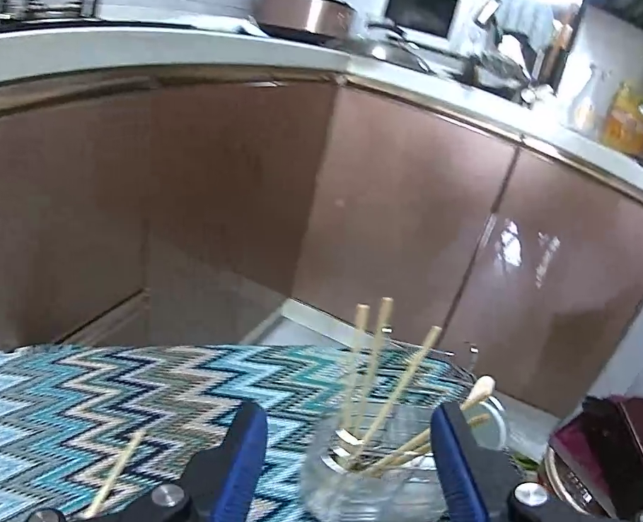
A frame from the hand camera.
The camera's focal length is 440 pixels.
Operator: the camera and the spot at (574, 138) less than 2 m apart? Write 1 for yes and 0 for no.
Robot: 1
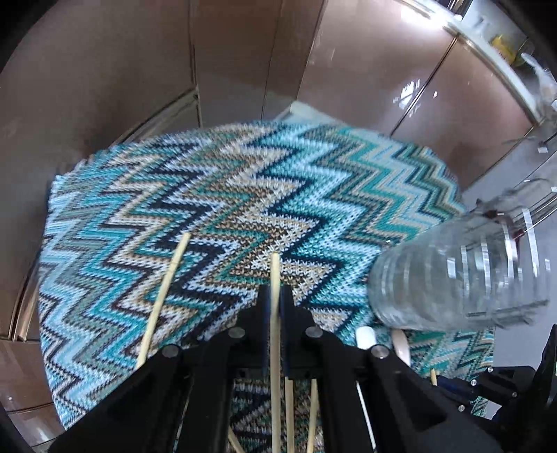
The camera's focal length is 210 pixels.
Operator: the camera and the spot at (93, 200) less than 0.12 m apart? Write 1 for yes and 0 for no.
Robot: 0
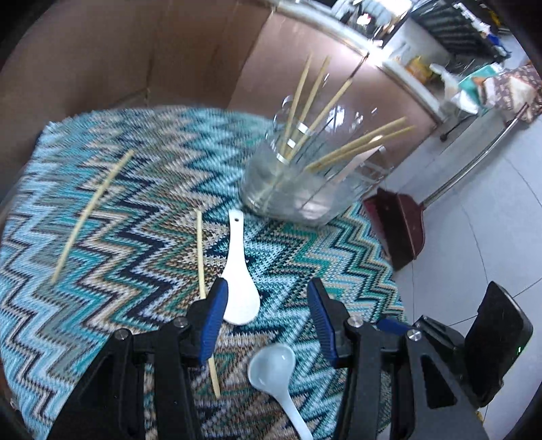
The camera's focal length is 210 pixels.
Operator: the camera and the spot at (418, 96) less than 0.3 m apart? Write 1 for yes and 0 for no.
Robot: 0
